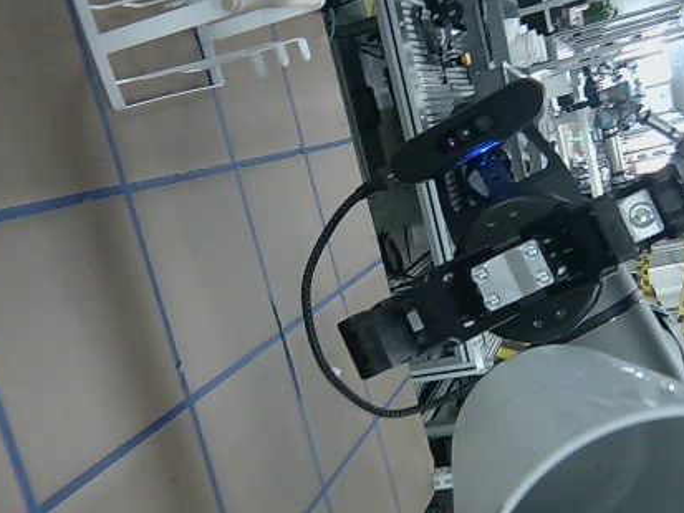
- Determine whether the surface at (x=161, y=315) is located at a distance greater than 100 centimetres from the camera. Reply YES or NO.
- NO.
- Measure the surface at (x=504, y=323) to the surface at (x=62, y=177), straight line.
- 55 centimetres.
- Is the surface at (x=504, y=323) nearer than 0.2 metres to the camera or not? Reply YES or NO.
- NO.
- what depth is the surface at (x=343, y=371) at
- 125 centimetres.
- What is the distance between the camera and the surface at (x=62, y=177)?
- 75 centimetres.
